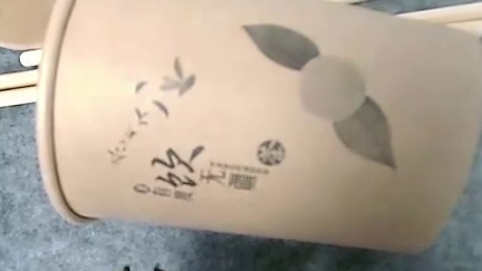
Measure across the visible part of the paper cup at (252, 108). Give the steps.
True span ≈ 8.0 cm
Edge pixels: (41, 73), (475, 146)
Apparent span = √((475 - 41)² + (146 - 73)²) = 440 px
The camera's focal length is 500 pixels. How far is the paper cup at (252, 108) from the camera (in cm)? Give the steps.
Distance = focal length · true span / apparent span = 500 · 8.0 / 440 = 9.1 cm
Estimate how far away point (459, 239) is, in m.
0.134
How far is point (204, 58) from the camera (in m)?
0.091
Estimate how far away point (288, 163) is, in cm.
9.2
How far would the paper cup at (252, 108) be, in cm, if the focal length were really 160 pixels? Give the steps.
Distance = focal length · true span / apparent span = 160 · 8.0 / 440 = 2.9 cm
